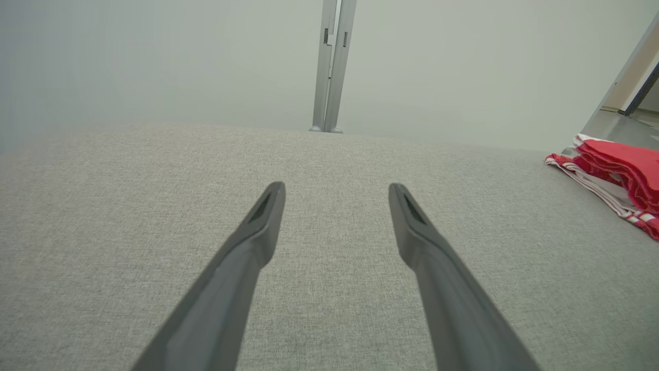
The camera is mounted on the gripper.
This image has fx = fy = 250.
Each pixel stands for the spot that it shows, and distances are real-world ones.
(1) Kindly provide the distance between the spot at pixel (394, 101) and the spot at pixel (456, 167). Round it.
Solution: about 43 centimetres
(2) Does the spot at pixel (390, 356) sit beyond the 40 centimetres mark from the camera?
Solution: no
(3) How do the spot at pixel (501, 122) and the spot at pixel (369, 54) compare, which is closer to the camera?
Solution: the spot at pixel (369, 54)
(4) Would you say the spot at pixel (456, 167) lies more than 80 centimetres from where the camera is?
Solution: no
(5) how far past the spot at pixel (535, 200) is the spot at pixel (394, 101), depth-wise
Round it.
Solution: about 43 centimetres
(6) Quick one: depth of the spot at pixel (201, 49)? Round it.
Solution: about 61 centimetres
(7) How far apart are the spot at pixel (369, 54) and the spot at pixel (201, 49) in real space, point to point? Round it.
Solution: about 43 centimetres
